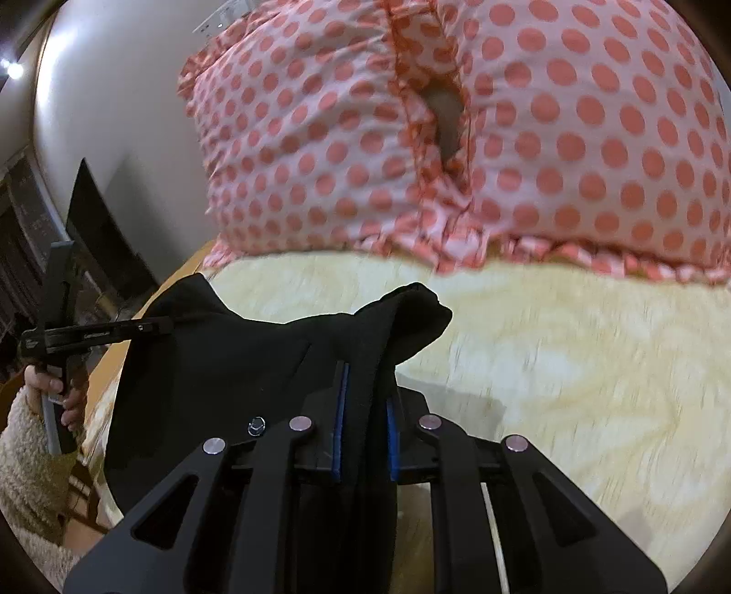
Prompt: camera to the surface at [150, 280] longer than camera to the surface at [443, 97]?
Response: yes

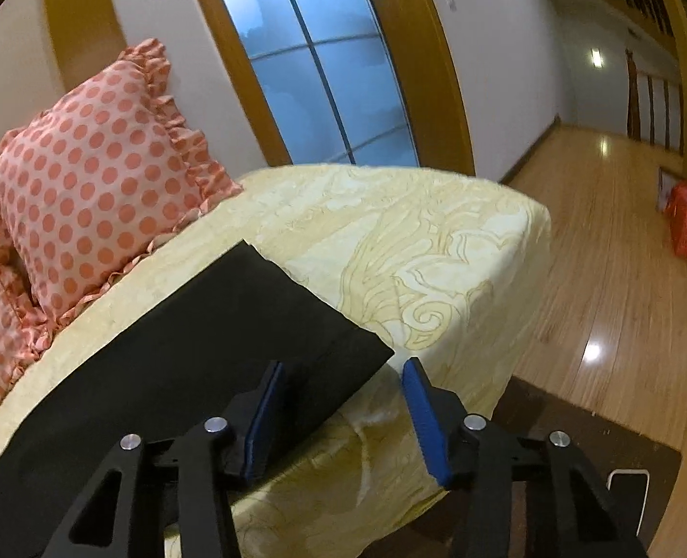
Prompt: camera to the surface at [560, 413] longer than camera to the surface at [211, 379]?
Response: yes

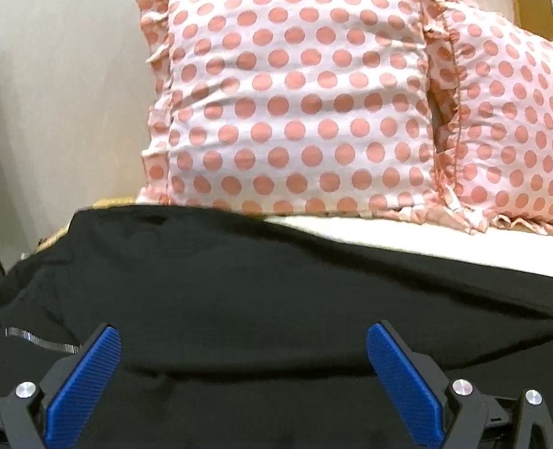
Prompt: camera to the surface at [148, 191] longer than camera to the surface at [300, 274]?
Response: yes

